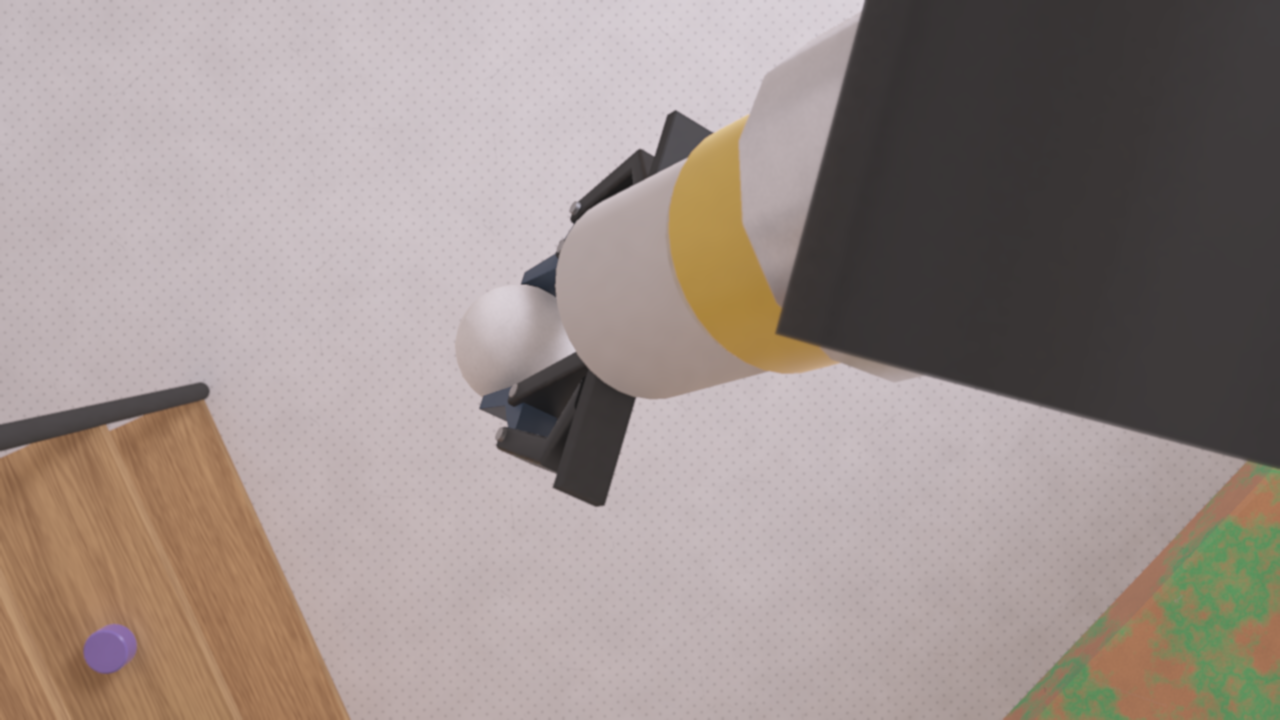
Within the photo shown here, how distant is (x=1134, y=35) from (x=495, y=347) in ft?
0.91

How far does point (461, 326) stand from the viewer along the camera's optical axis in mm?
472

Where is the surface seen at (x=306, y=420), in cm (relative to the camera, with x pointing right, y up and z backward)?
(-33.3, -6.0, -139.0)

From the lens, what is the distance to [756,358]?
1.127 feet

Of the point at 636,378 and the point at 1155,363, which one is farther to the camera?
the point at 636,378

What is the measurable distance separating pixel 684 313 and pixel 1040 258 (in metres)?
0.14

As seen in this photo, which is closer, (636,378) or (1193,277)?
(1193,277)

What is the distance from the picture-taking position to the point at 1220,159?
21.6cm

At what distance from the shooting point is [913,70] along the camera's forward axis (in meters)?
0.24

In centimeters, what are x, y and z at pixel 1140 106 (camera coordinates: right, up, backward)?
(7.8, 3.9, -21.6)

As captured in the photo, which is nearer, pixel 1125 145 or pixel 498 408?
pixel 1125 145

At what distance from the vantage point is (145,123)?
1.38m

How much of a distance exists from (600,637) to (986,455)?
0.43 meters

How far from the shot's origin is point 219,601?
138.4 cm

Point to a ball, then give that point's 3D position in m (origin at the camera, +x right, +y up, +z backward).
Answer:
(509, 337), at (-0.043, 0.007, -0.459)

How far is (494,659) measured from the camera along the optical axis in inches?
55.19

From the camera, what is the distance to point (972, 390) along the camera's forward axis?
138.7 cm

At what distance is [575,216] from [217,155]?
1006mm
